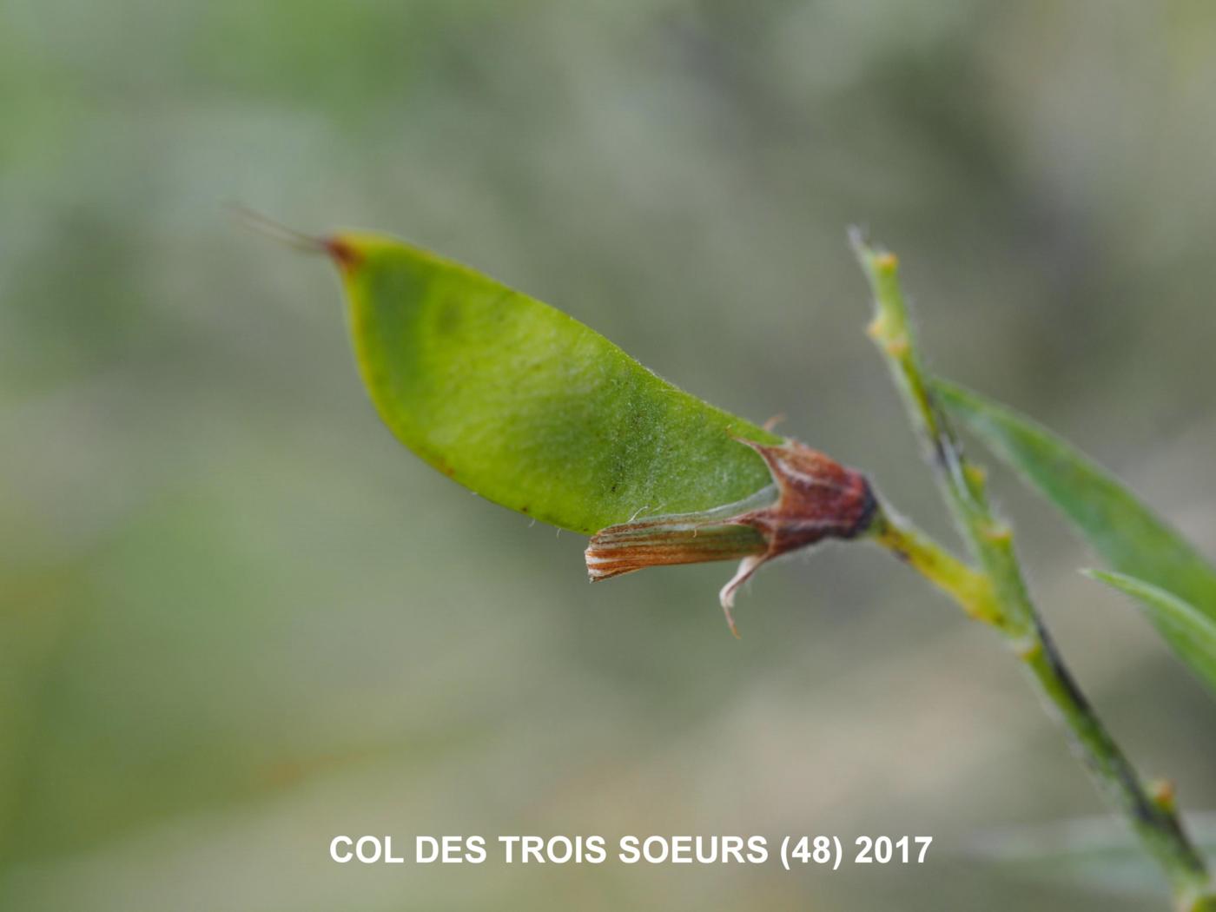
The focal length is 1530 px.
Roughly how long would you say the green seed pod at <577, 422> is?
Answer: 1.8 cm.
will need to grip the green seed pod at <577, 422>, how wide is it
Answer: 0.5 cm.
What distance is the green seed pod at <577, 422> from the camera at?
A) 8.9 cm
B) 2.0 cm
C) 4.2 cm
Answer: C) 4.2 cm
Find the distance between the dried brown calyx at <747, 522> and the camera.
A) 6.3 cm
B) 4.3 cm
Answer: B) 4.3 cm
